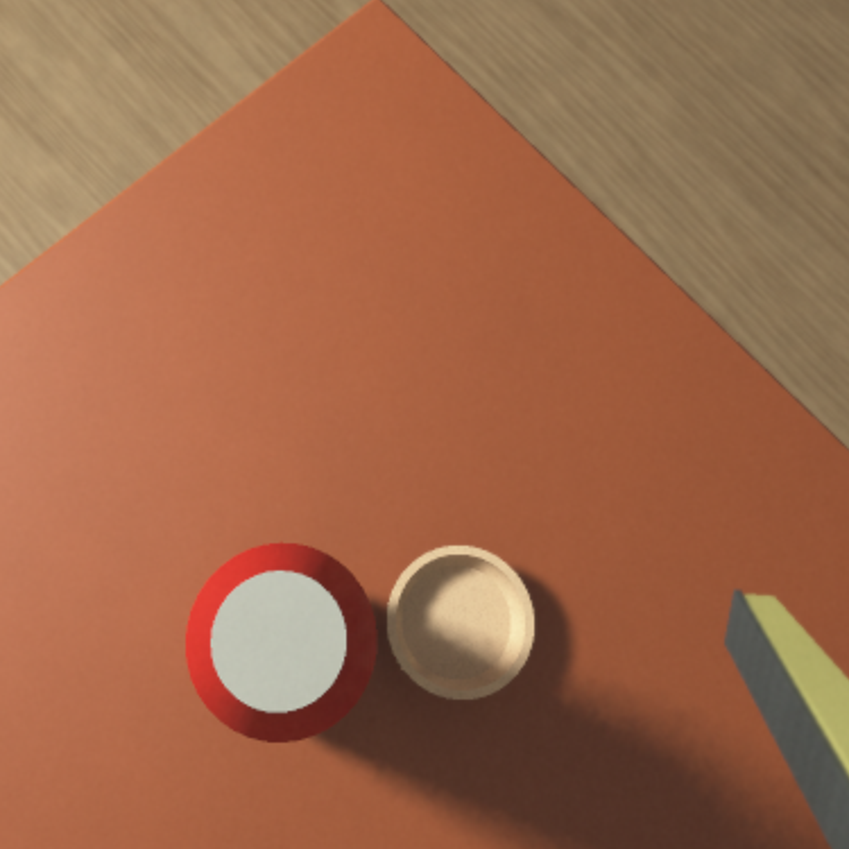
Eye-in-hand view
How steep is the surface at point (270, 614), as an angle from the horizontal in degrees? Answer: 0 deg.
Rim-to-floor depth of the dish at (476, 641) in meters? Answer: 0.010 meters.
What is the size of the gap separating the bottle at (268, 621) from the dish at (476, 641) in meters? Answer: 0.010 meters.
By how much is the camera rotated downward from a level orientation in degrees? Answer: 76 deg.
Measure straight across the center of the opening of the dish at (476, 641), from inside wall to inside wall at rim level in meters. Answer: 0.046 meters.
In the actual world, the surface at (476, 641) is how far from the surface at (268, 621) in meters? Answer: 0.156 meters.
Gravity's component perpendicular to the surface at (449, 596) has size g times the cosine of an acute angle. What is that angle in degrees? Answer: 0 deg.
